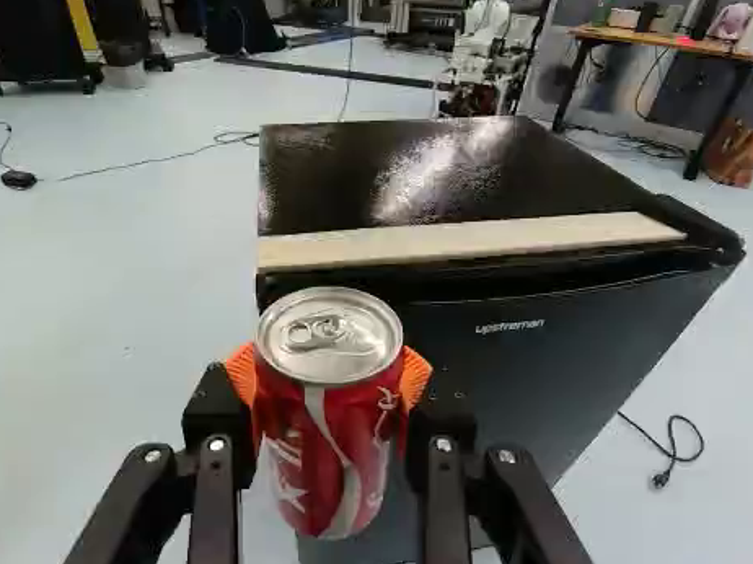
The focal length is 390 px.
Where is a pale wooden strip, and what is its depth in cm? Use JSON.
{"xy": [595, 230], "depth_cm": 39.5}
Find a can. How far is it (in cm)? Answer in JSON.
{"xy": [323, 458], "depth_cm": 14.8}
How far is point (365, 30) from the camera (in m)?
6.903
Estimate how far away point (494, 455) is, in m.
0.120
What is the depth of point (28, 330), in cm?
131.6
